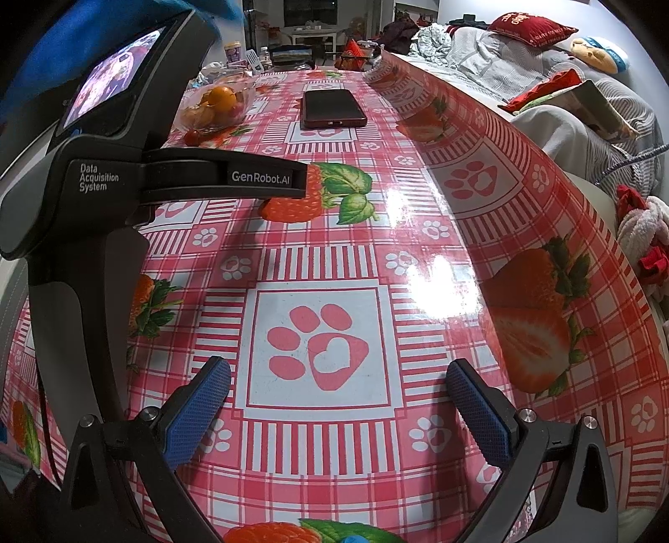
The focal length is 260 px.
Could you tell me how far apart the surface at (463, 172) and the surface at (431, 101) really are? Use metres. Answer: 0.149 metres
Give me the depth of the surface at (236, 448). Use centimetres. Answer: 8.8 centimetres
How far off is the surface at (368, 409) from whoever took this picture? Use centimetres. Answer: 10.0 centimetres
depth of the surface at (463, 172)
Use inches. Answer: 7.1 inches
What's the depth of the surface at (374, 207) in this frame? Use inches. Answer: 6.7 inches
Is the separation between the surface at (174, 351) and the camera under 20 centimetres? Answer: yep
